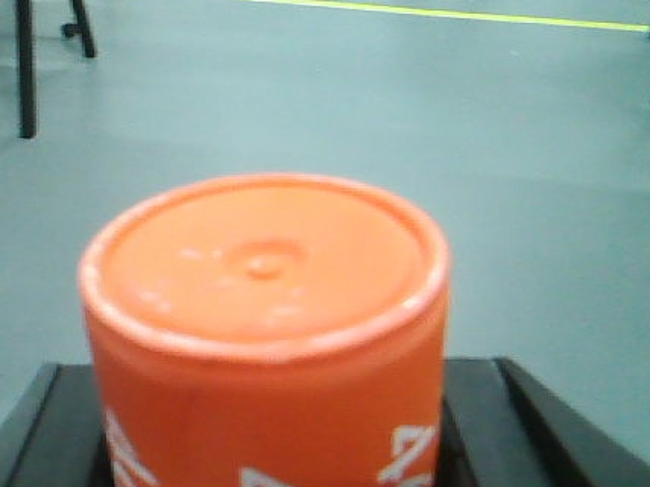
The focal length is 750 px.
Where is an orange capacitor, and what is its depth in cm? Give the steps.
Location: (265, 310)
Endpoints: (97, 383), (441, 383)
Size in pixels = 441 − 97 = 344 px
Physical size ≈ 4.0 cm
Depth = focal length × physical size ÷ size in pixels = 750 × 4.0 ÷ 344 = 8.7 cm
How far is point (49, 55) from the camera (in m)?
2.558
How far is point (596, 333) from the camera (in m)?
1.531
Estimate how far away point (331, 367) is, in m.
0.077
